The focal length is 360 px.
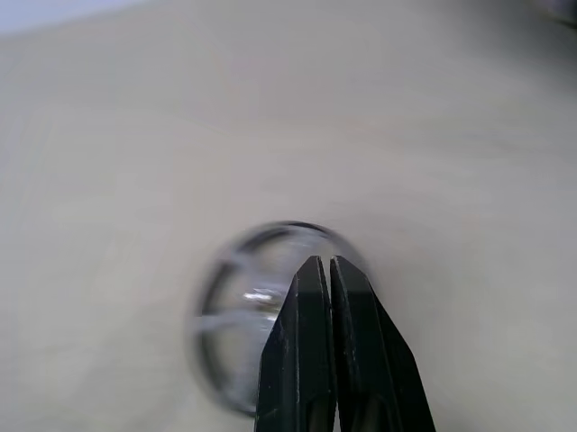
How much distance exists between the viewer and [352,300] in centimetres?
7.5

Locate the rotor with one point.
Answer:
[242, 315]

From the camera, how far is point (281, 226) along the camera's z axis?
0.133 metres

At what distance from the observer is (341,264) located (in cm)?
8.9

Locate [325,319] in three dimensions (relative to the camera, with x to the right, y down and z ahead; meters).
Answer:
(0.008, 0.021, 0.072)

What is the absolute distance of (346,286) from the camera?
78mm

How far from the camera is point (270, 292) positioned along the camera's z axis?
0.344 feet

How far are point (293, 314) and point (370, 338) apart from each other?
0.016 m

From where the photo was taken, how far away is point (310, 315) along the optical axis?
0.238ft

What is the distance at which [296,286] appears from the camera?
0.267ft

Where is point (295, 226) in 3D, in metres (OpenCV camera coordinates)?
(0.004, 0.004, 0.131)

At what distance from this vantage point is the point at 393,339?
2.71 inches
